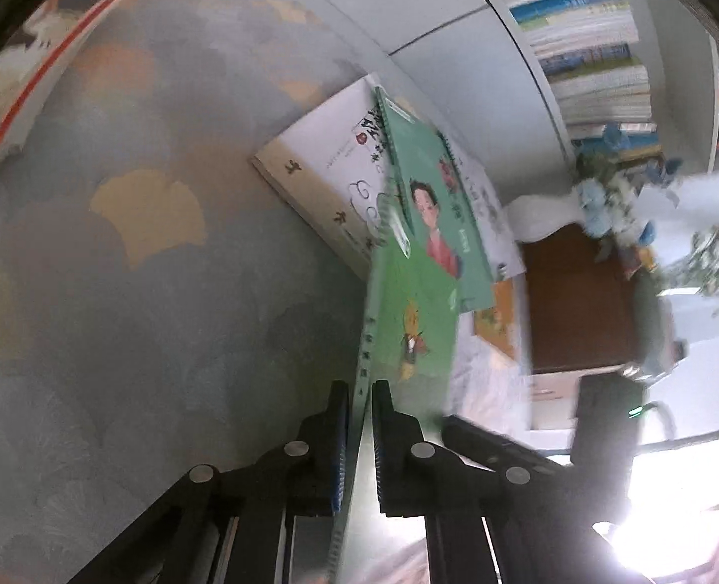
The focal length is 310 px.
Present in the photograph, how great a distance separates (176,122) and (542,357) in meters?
0.676

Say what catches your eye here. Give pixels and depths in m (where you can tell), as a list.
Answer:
- blue patterned tablecloth (138, 302): 0.099 m
- plant (712, 272)
- brown cabinet (577, 302): 0.529 m
- white book (333, 177): 0.190 m

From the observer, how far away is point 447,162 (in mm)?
350

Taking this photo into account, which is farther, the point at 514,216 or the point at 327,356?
the point at 514,216

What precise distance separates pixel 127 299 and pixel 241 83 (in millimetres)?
145

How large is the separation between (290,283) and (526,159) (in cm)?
56.0

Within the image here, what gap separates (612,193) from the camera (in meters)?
0.410

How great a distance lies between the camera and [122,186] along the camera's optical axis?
3.82 inches

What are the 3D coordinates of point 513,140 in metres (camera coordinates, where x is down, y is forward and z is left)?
(-0.283, 0.465, -0.280)

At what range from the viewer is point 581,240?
0.552 metres

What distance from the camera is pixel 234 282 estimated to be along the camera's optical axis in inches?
5.27

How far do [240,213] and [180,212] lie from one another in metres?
0.032

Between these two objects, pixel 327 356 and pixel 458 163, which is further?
pixel 458 163

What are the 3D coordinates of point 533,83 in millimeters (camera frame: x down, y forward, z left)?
(-334, 343, -271)

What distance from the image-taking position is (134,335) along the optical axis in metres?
0.096

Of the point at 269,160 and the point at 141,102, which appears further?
the point at 269,160

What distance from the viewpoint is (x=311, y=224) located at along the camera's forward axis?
0.173 metres

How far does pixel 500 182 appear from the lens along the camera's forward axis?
57.4 cm
